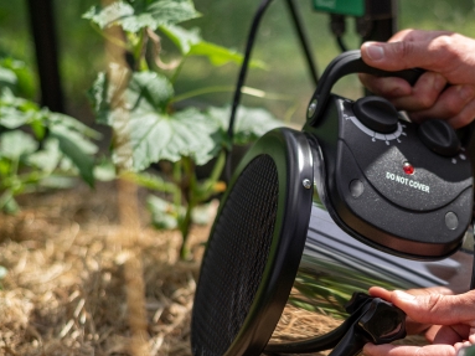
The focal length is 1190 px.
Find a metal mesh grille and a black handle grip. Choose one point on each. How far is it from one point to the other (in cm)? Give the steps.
Metal mesh grille: at (235, 259), depth ≈ 95.1 cm
Black handle grip: at (344, 71), depth ≈ 97.0 cm
Gap across the image ≈ 17.7 cm
Depth gap = 97.0 - 95.1 = 1.9 cm
Total distance = sqrt(gap across the image^2 + depth gap^2) = sqrt(17.7^2 + 1.9^2) = 17.8 cm
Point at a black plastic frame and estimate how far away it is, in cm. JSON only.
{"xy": [279, 252], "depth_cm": 86.1}
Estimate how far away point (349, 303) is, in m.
0.887
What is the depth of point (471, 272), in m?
0.932
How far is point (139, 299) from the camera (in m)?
1.218
